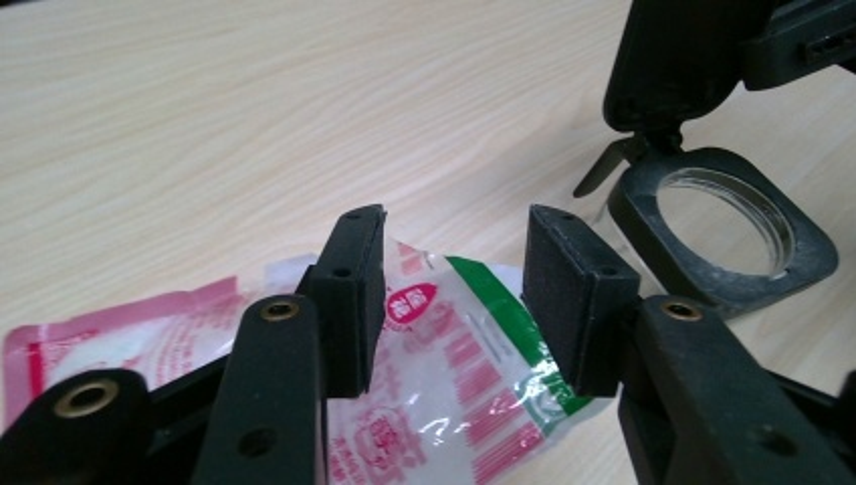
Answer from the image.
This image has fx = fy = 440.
Question: Does a 3 centimeters opening suffice to grasp the black square collar across its width? True or false?
Answer: False.

Question: How far is the packet from where the picture was taken? Roughly is fine.
Answer: 16 centimeters.

Question: distance from camera to the black square collar? Roughly is fine.
Answer: 18 centimeters.

